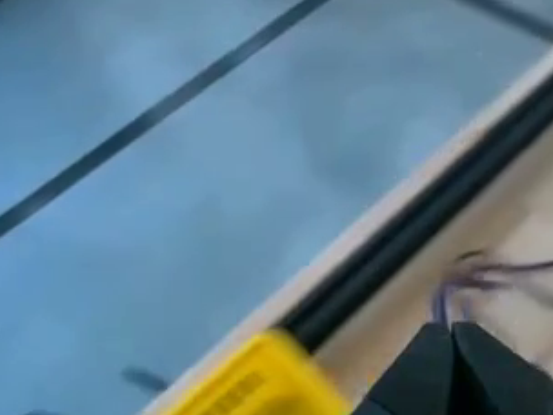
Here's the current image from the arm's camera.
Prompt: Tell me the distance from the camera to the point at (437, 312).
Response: approx. 0.31 m

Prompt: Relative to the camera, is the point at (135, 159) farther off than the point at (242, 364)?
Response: yep

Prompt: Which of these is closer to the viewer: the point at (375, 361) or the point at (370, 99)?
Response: the point at (375, 361)

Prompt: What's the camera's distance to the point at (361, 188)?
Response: approx. 1.47 m

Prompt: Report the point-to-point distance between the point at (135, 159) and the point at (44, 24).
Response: approx. 0.84 m

